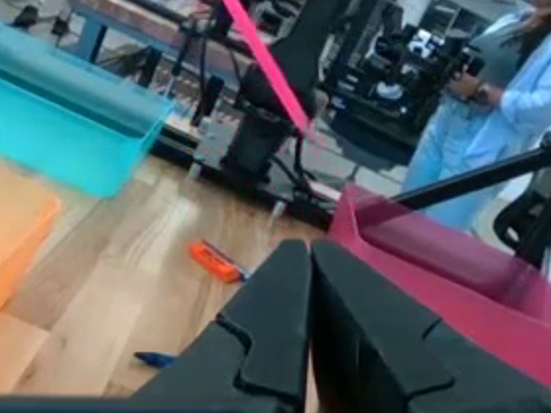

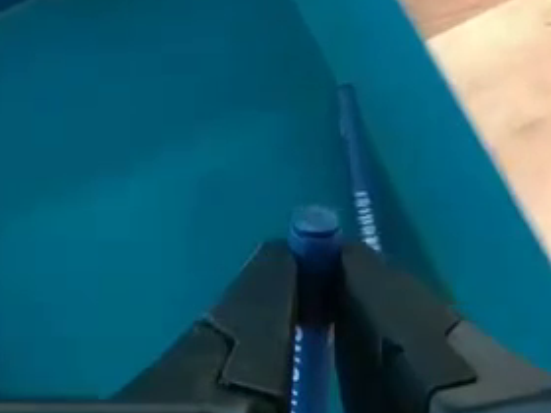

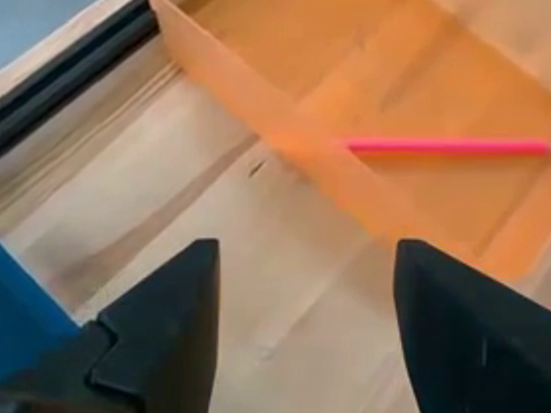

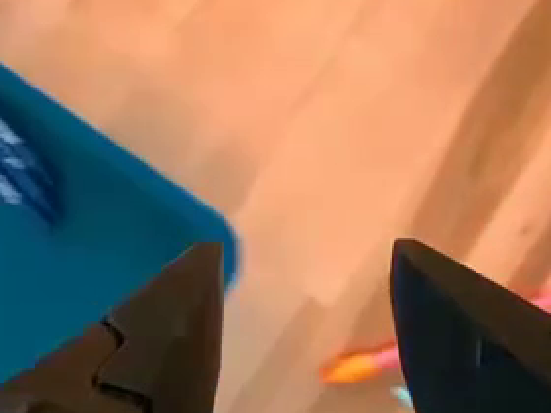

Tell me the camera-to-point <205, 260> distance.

approx. 9.6 cm

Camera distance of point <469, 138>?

approx. 31.8 cm

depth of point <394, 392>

approx. 31.6 cm

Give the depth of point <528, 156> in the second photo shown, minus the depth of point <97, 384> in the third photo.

16.6 cm

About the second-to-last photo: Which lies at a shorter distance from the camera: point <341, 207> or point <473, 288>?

point <473, 288>

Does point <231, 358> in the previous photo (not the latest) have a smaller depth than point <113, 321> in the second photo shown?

no

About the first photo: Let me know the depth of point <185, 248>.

approx. 58.2 cm

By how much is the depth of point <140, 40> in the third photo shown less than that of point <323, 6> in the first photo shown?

30.8 cm

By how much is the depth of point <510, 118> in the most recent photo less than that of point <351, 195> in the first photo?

41.6 cm

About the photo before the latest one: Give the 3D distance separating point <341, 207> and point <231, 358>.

approx. 10.9 cm

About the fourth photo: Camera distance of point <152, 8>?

approx. 28.6 cm

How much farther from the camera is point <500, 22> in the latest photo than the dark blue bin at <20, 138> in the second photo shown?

9.0 cm

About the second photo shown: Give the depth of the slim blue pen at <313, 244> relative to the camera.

approx. 9.9 cm

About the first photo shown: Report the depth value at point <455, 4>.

approx. 456.5 cm

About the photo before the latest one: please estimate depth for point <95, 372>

approx. 6.4 cm

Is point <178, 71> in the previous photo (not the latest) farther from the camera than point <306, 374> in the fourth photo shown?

yes

